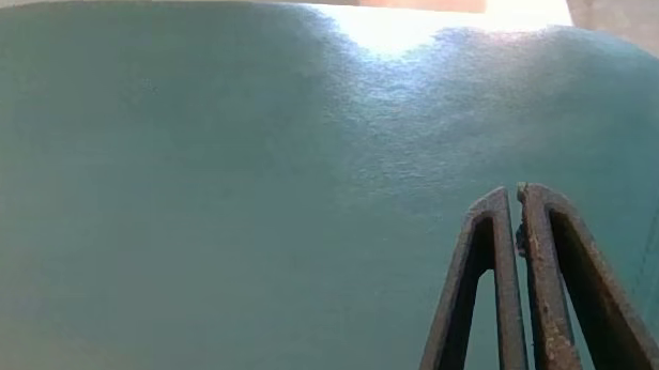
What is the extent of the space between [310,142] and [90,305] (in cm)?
9.0

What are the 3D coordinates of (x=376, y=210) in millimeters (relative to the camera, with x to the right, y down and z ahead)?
(15, 8, 215)

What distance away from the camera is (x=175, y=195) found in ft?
0.80

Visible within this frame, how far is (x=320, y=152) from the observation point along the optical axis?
24.7cm

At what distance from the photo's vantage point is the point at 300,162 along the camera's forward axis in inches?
9.63

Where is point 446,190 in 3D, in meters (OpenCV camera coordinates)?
(0.037, 0.002, 0.214)

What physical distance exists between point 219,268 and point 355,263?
4.1 centimetres

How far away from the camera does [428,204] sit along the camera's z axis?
0.697 feet

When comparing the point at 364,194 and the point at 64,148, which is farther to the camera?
the point at 64,148

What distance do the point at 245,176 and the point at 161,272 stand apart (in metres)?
0.05

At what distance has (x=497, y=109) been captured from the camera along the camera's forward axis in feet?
0.81

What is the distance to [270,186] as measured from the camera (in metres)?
0.24

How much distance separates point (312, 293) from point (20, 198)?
12.7 cm

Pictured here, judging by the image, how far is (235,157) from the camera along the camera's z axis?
0.840 feet

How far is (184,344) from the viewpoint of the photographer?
19.1cm

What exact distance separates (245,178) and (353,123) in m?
0.04

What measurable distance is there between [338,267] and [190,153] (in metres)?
0.09

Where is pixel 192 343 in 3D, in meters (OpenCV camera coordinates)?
(-0.036, 0.042, 0.191)

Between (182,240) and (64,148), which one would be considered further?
(64,148)

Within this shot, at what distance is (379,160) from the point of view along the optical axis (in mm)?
234
